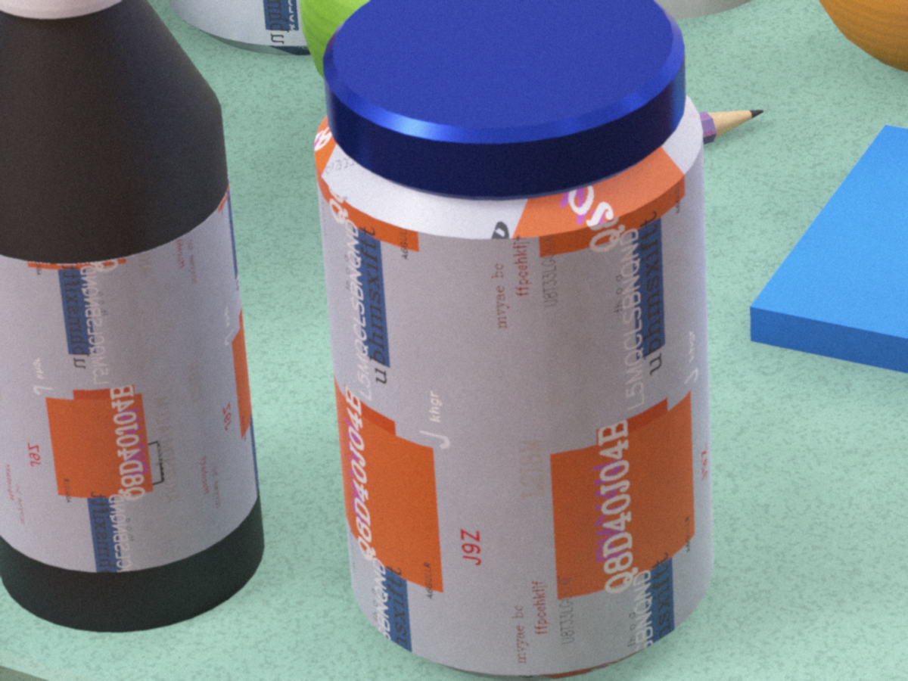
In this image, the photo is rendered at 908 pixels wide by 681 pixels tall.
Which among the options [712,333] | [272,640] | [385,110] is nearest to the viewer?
[385,110]

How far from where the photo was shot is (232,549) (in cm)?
80.7

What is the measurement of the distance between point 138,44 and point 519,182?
0.082 metres

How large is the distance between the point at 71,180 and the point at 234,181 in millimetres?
202

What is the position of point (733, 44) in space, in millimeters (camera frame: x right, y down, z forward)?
(68, -73, 992)

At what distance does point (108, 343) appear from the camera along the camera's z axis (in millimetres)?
767

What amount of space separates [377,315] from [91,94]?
6.7 cm

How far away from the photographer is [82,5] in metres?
0.742

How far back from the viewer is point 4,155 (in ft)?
2.464

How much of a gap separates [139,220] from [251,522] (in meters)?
0.084

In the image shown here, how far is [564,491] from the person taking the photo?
753mm

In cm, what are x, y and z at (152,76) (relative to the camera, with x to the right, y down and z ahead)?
(-5.6, -4.9, 75.4)

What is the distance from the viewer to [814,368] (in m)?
0.869

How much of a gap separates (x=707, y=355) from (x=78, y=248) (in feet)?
0.398

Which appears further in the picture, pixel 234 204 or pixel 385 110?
pixel 234 204

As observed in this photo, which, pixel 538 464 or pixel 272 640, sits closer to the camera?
pixel 538 464

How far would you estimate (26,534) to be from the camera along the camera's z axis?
2.618 ft

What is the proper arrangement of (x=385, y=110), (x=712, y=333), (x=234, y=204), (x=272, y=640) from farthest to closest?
(x=234, y=204), (x=712, y=333), (x=272, y=640), (x=385, y=110)

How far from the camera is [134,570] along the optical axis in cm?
79.5

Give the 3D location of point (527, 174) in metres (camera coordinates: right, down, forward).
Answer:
(0.013, -0.029, 0.718)

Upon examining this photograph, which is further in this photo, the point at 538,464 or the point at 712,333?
the point at 712,333

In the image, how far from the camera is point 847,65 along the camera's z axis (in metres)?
0.980

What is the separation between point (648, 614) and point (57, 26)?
0.159m
